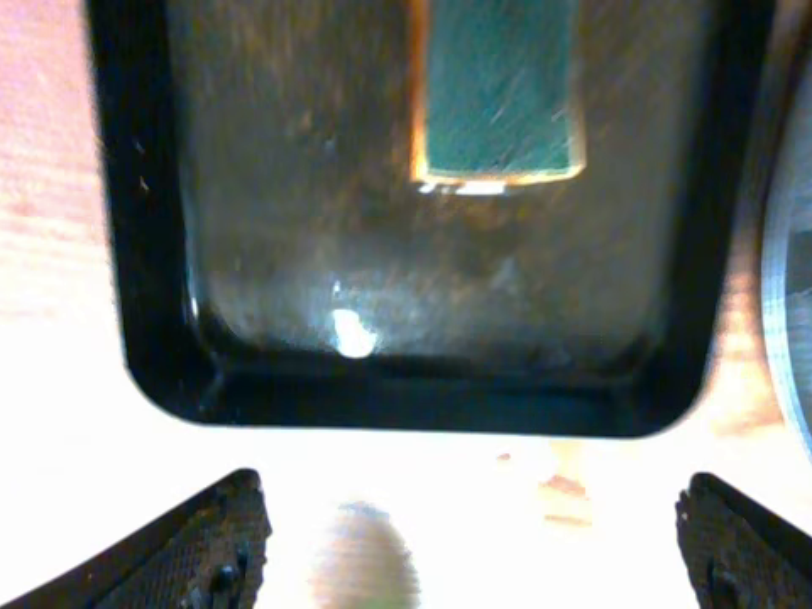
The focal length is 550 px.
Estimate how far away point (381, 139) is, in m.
0.187
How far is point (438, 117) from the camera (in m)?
0.163
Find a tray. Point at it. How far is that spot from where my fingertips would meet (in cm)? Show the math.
Where the fingertips would meet: at (468, 499), depth ~ 9.5 cm
Tray: at (525, 296), depth ~ 20.8 cm
Ahead = object depth - fingertip depth = 20.8 - 9.5 = 11.3 cm
Right of the fingertips ~ 2.0 cm
Down from the fingertips ~ -3.7 cm
Straight-line distance = sqrt(ahead**2 + right**2 + down**2) = sqrt(11.3**2 + 2.0**2 + (-3.7)**2) = 12.1 cm
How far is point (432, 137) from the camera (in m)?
0.166
